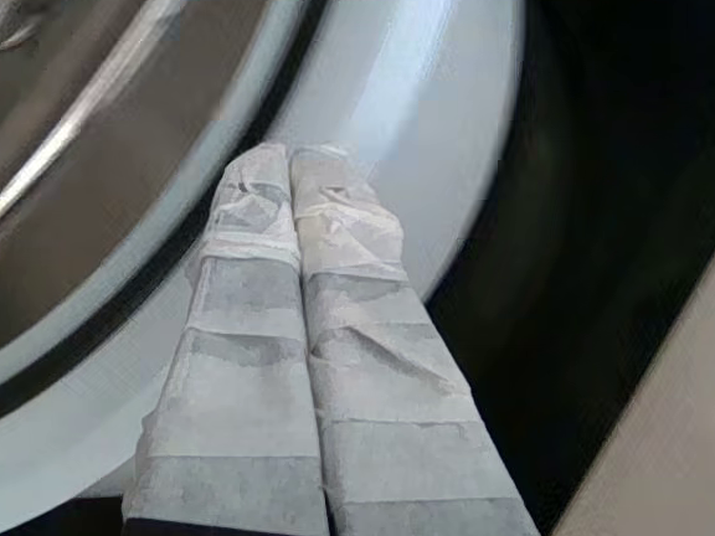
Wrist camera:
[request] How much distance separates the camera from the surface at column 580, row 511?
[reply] 24.7 centimeters
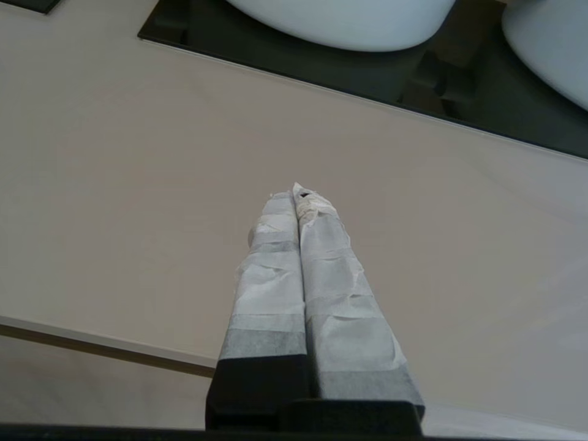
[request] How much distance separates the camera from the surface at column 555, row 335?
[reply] 28.4 centimeters
